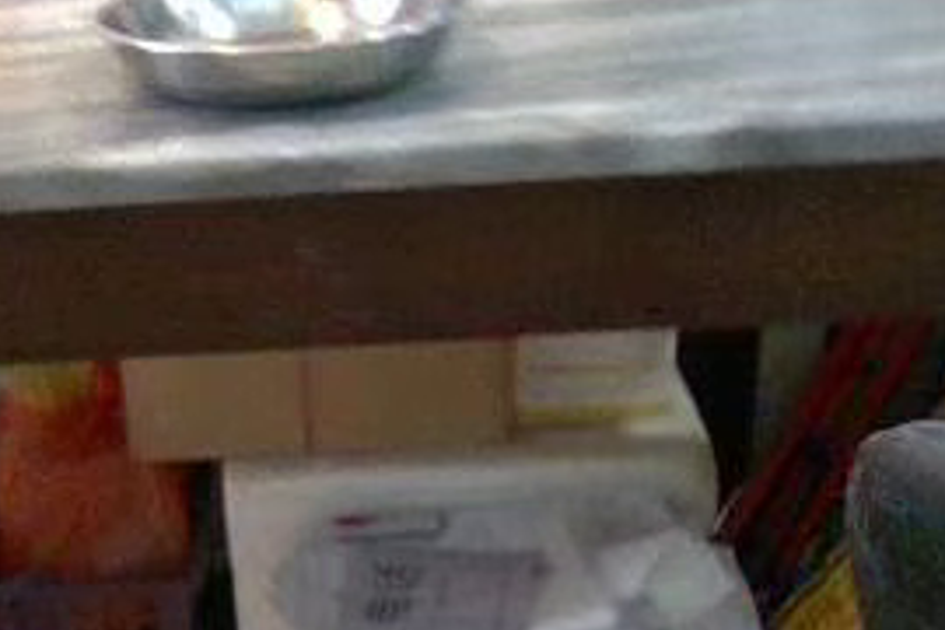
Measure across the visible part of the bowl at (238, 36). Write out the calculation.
Real size: about 13.1 cm
Edges: (115, 46), (454, 20)
Size in pixels = sqrt((454 - 115)^2 + (46 - 20)^2) = 340 px
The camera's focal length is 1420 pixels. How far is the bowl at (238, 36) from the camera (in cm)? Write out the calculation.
Distance = focal length * real size / size in pixels = 1420 * 13.1 / 340 = 54.7 cm
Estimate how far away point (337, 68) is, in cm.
53.4
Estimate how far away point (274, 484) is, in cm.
110.4
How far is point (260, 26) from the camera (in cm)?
62.7
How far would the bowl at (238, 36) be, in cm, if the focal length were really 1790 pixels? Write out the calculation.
Distance = focal length * real size / size in pixels = 1790 * 13.1 / 340 = 69.0 cm
